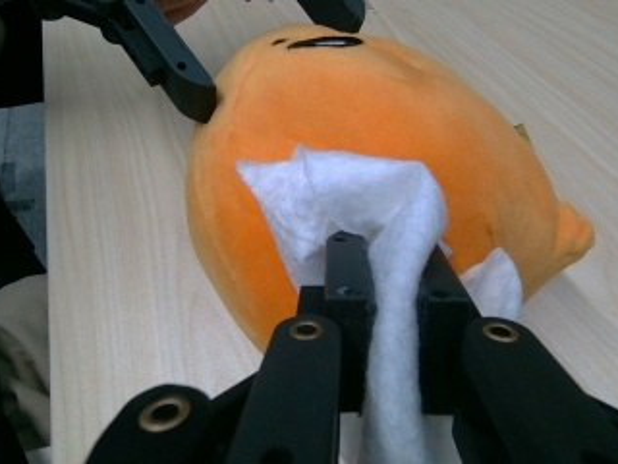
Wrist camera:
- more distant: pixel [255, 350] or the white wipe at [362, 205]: Pixel [255, 350]
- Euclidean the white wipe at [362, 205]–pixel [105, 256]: 0.170 m
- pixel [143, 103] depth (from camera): 0.302 m
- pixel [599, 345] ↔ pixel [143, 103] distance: 0.304 m
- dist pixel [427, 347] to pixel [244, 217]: 0.062 m
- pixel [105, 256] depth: 0.224 m
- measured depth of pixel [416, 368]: 0.075 m
